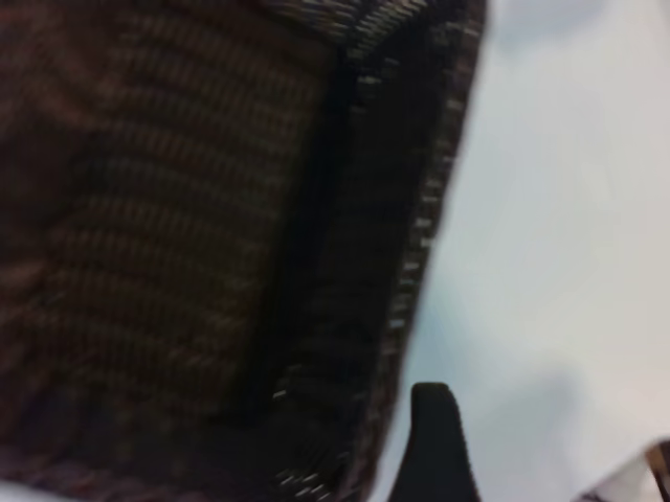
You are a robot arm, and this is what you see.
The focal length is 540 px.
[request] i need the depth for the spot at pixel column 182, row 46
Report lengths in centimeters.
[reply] 26.6
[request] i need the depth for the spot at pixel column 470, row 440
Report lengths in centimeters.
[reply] 34.5
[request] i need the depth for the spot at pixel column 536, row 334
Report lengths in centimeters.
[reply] 36.8
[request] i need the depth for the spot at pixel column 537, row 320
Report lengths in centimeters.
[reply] 36.8
